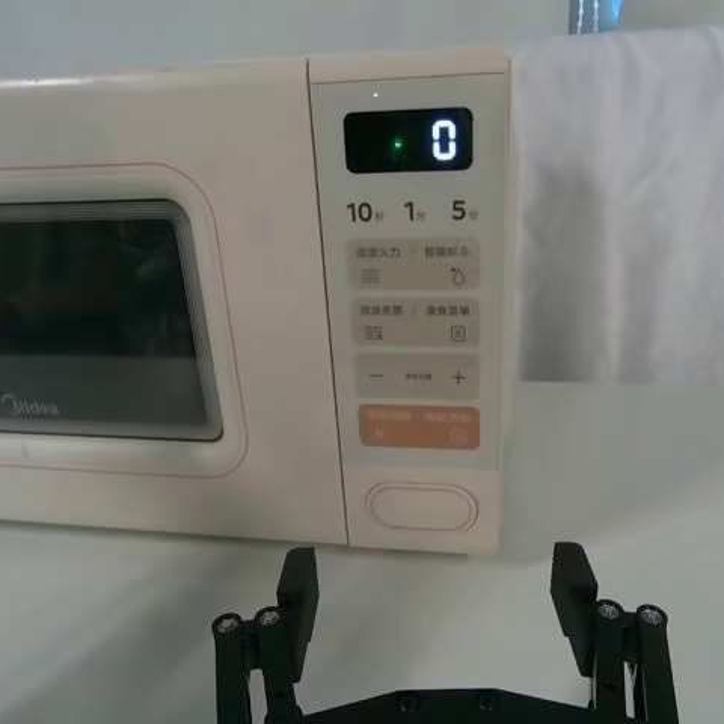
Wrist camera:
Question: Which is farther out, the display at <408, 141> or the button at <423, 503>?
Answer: The button, by depth.

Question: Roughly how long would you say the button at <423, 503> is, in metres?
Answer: 0.057 m.

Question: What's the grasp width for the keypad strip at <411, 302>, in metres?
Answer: Looks like 0.022 m.

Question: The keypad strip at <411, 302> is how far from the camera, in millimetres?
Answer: 268 mm, roughly.

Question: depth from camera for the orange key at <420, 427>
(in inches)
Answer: Roughly 11.4 in.

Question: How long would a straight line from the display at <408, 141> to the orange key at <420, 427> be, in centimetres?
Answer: It comes to 13.1 cm.

